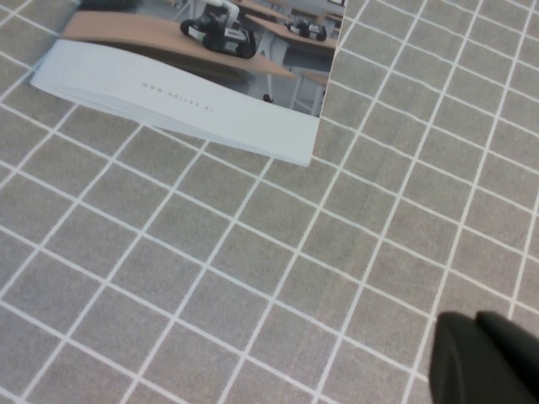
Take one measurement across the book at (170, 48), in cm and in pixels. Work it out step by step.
Physical size ~ 20.7 cm
Edge pixels: (67, 24), (326, 84)
Size in pixels = sqrt((326 - 67)**2 + (84 - 24)**2) = 266 px
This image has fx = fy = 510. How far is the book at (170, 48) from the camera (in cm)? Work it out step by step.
Depth = focal length * physical size / size in pixels = 510 * 20.7 / 266 = 39.7 cm
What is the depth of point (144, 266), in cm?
32.5
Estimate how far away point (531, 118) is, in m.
0.433
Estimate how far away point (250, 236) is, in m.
0.345
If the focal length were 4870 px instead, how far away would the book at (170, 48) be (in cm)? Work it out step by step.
Depth = focal length * physical size / size in pixels = 4870 * 20.7 / 266 = 379.0 cm
